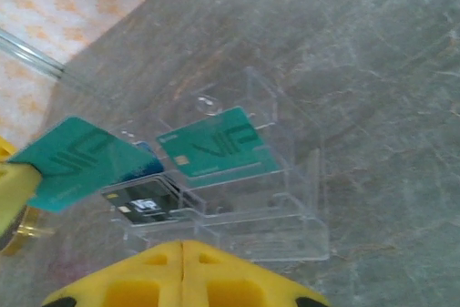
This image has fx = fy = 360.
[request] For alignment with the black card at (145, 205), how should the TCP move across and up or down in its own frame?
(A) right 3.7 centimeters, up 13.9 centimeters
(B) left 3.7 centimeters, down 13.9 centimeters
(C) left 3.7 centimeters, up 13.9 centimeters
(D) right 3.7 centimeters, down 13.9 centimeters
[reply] B
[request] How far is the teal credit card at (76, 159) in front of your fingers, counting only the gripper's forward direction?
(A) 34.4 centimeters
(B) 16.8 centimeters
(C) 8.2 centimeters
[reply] C
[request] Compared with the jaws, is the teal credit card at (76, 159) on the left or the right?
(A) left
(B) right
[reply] A
